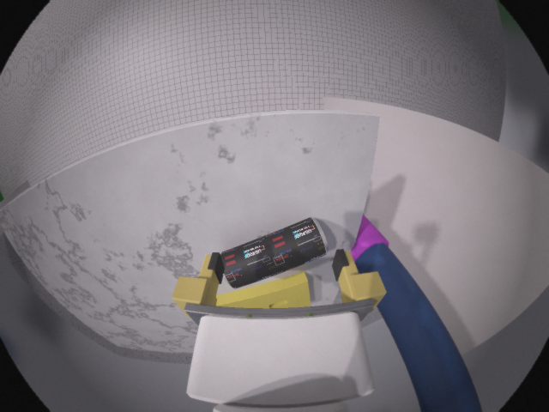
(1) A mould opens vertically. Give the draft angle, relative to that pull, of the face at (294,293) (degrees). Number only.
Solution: 90
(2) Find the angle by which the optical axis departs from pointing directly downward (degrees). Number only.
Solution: 35
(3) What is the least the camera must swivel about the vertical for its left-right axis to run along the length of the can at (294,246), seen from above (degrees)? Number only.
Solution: 18
